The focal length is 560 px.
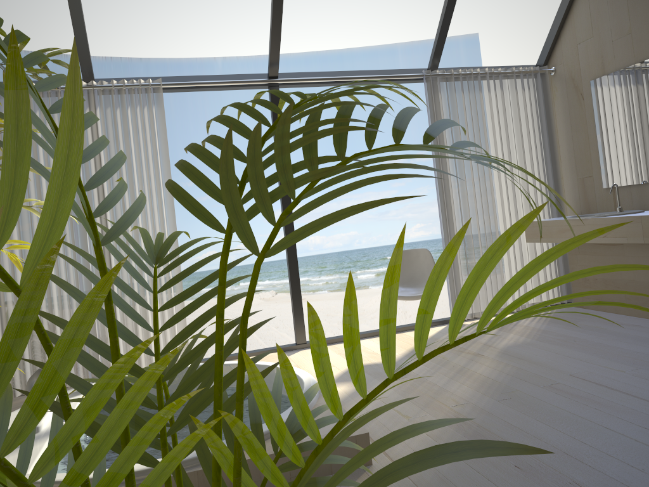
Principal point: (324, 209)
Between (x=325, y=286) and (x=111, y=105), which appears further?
(x=325, y=286)

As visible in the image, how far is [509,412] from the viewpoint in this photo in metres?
2.54

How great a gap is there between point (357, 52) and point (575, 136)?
35.9 feet

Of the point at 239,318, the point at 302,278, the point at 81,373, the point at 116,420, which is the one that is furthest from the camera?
the point at 302,278

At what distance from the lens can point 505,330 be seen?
4188mm

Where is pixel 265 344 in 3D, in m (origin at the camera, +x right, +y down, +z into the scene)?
(-1.53, 3.46, 14.47)

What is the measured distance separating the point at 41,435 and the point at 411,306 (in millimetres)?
12935

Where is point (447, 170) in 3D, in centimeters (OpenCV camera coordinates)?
(101, -32, 461)

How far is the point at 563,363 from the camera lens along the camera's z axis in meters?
3.21

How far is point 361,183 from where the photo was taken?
0.53 metres

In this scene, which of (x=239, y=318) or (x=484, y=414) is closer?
(x=239, y=318)

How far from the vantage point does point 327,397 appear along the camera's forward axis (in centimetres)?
55

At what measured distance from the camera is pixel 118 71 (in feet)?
44.9

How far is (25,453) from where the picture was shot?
23.1 inches

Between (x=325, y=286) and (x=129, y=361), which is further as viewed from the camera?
(x=325, y=286)

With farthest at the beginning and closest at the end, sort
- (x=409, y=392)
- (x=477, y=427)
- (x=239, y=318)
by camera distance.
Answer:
(x=409, y=392) → (x=477, y=427) → (x=239, y=318)

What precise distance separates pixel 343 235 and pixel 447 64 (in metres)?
5.32

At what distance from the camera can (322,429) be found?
2240mm

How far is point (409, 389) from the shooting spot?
303 cm

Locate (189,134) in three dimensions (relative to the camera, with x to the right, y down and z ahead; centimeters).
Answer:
(-343, -191, 1427)

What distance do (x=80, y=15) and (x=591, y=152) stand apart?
3986mm

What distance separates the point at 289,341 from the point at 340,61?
7509 millimetres

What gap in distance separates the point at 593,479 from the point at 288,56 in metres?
14.1
